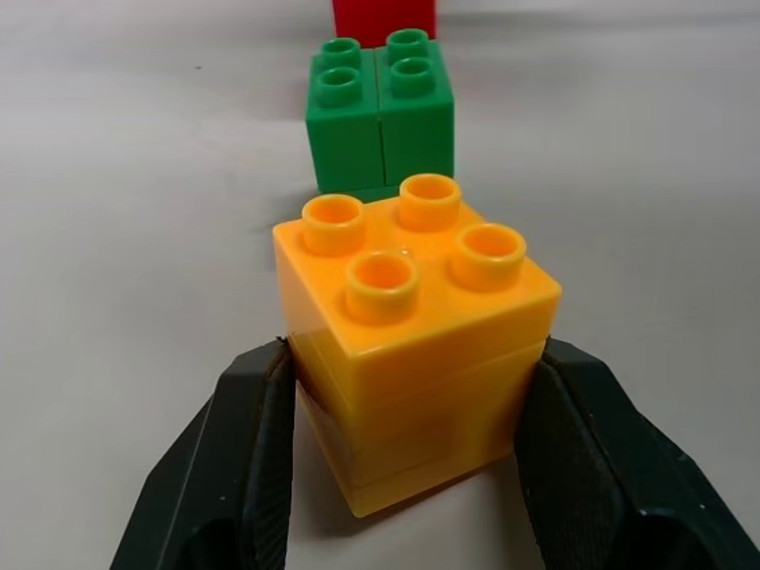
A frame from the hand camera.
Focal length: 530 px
A rangefinder aimed at the green cube at 415,95 accidentally measured the small orange-yellow studded plastic cube at 419,304 instead. Is the resulting reading for the green cube at 415,95 too high or too low?
A) too high
B) too low

B

Suppose the gripper picks items starting from the bottom of the frame and working up. Which of the small orange-yellow studded plastic cube at 419,304 or the green cube at 415,95 does it pick first?
A) the green cube
B) the small orange-yellow studded plastic cube

B

If the small orange-yellow studded plastic cube at 419,304 is ranked as less distant from the camera than the green cube at 415,95, is that ranking wrong or correct?
A) correct
B) wrong

A

